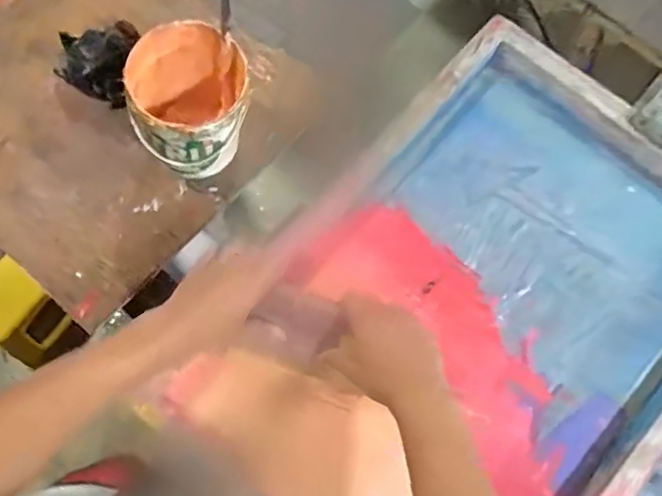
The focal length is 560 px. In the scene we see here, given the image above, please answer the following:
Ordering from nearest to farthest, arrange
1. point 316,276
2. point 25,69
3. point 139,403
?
point 139,403 < point 316,276 < point 25,69

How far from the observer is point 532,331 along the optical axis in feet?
2.241

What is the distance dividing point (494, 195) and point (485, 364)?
21.6 cm

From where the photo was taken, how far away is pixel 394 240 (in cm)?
67.6

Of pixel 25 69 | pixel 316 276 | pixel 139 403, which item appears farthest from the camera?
pixel 25 69

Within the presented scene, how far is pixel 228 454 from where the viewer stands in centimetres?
54.9

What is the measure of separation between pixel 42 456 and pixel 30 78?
1.760 ft

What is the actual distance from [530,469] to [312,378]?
255 mm

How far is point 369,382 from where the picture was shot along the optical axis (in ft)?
1.576

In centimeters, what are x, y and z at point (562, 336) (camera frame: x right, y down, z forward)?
(26.1, 10.7, 69.0)

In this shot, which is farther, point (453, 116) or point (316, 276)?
point (453, 116)

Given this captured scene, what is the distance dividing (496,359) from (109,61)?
0.588 metres

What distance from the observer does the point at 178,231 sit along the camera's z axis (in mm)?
656

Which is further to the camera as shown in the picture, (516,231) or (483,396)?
(516,231)

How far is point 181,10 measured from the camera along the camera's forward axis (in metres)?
0.745

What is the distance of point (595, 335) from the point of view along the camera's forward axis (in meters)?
0.699

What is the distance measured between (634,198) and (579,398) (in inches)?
10.27

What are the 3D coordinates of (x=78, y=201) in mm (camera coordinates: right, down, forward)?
(-303, -55, 635)

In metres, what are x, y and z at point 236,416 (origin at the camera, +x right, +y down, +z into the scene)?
(-0.102, 0.181, 0.569)

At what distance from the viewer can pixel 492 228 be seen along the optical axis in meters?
0.716

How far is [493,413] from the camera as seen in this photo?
635 mm

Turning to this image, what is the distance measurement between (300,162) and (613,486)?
1.654 ft
